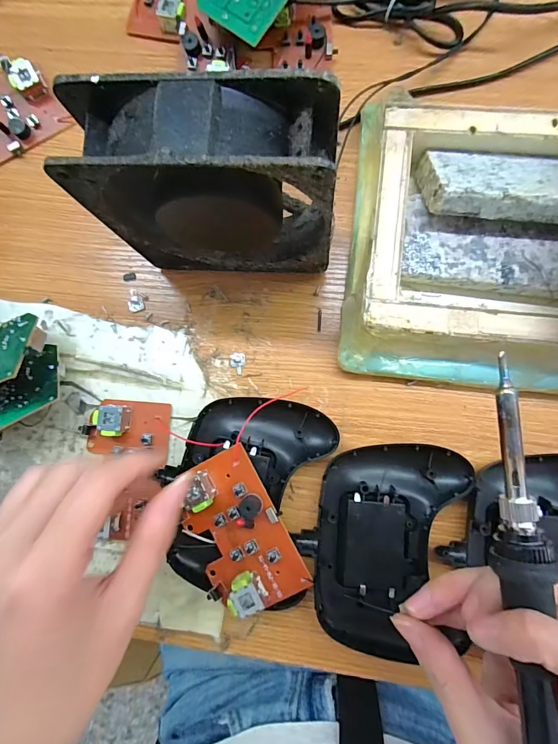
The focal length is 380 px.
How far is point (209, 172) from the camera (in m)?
0.186
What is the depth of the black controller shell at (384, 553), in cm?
23.5
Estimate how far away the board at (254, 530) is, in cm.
22.3
